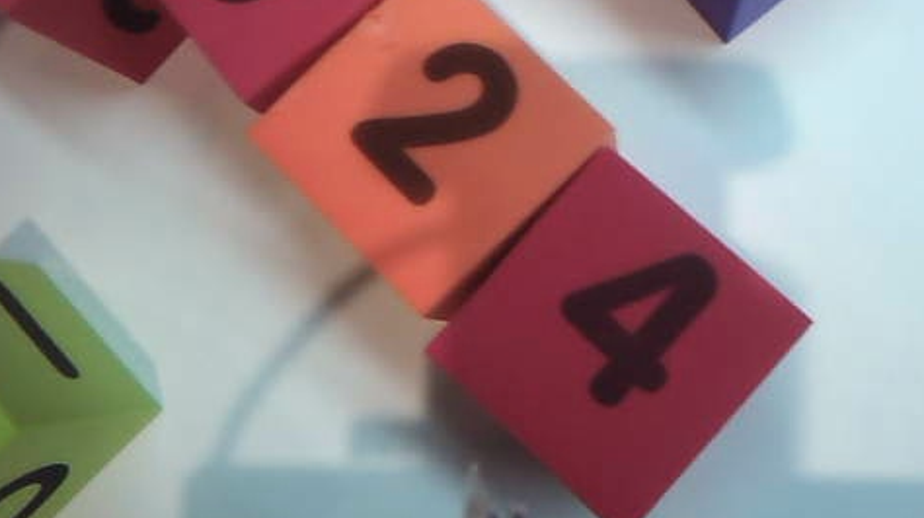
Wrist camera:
If a divider is placed between the green block at x=49, y=406 and the orange block at x=429, y=133, on which side of it in the image does the green block at x=49, y=406 end up, right or left?
Options: left | right
=> left
Treated as a south-up map, would the orange block at x=429, y=133 lie to the north of the green block at x=49, y=406?
Options: yes | no
=> no
If the image were rotated 180 degrees in its own plane, which side of the orange block at x=429, y=133 would the green block at x=49, y=406 be on, right or left?
Options: left | right
=> right
With y growing downward, would a filter keeping objects whose y is greater than the y of the orange block at x=429, y=133 keep the green block at x=49, y=406?
Options: no | yes
=> yes
